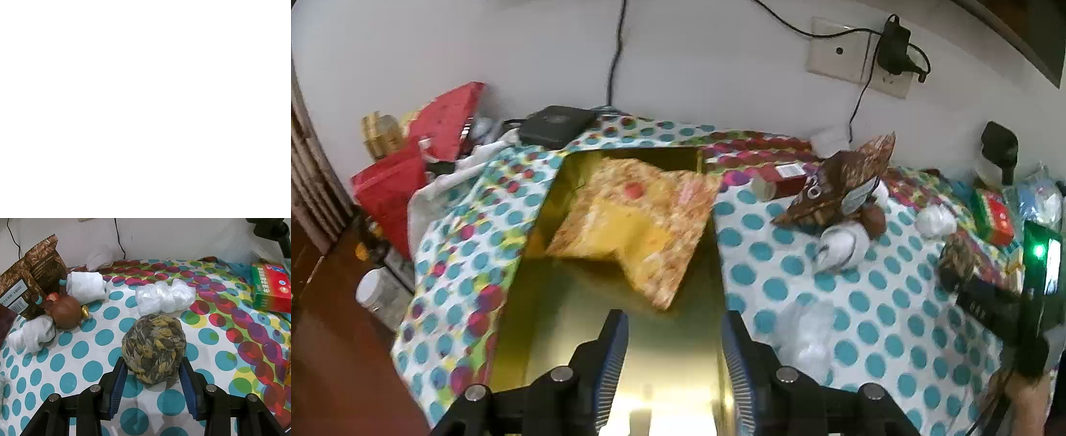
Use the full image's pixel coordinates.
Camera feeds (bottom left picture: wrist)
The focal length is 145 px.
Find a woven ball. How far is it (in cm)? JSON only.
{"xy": [154, 348], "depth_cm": 8.9}
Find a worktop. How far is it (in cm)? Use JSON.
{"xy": [97, 371], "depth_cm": 13.4}
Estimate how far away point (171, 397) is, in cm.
11.3
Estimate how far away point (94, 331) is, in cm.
17.0
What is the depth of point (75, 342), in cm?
16.0
